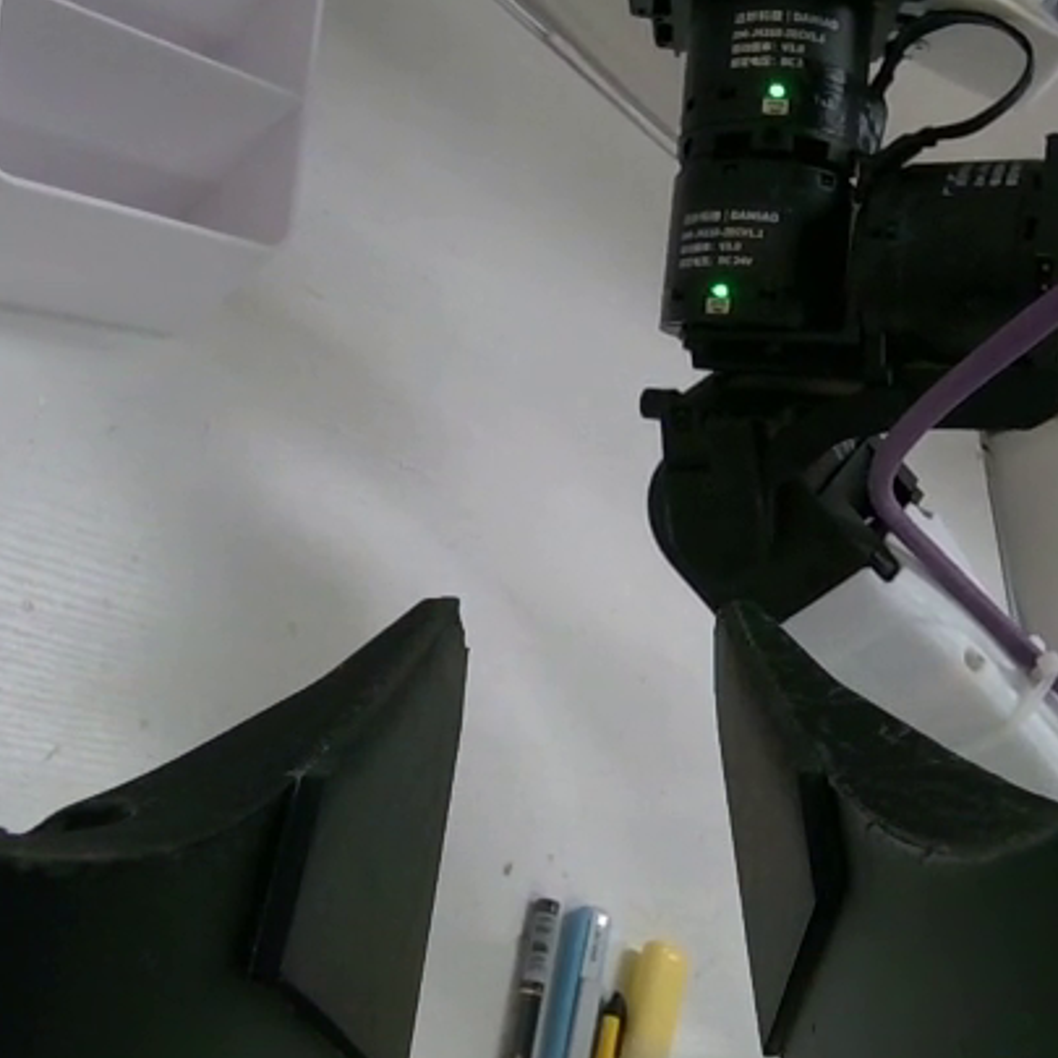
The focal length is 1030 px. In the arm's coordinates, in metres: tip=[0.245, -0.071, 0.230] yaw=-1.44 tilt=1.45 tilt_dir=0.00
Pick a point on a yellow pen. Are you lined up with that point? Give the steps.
Yellow pen: pixel (609, 1027)
Going straight down, the gripper lands at: (20, 832)
Error right in the picture ≈ 0.240 m
Error up in the picture ≈ -0.046 m
Picture right, in the arm's axes = (cos(yaw), sin(yaw)) = (cos(-1.44), sin(-1.44)) = (0.130, -0.991)
Picture up, in the arm's axes = (-sin(yaw), cos(yaw)) = (0.991, 0.130)
Move = error right × picture right + error up × picture up = 0.240 × (0.130, -0.991) + (-0.046) × (0.991, 0.130) = (-0.014, -0.244) m
Target = tip + move = (0.245, -0.071) + (-0.014, -0.244) = (0.231, -0.315) m
Length of the move = √((-0.014)² + (-0.244)²) = 0.244 m
Lined up (within 0.02 m)? 0.244 ≥ 0.02, so no
